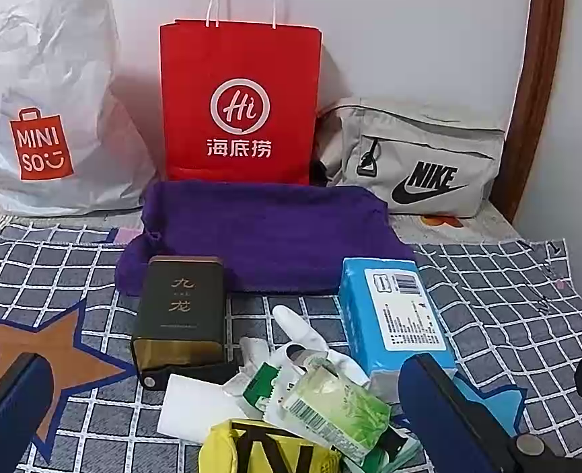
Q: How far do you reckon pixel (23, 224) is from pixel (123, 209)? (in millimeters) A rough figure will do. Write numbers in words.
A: One hundred fifty-five millimetres.
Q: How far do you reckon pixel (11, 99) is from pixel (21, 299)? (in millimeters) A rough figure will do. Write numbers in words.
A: Two hundred fifty-nine millimetres.
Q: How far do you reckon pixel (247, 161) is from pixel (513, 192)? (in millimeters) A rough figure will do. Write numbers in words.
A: Six hundred eighteen millimetres.
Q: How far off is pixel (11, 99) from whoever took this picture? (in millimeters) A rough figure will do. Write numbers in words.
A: Four hundred twenty-two millimetres.
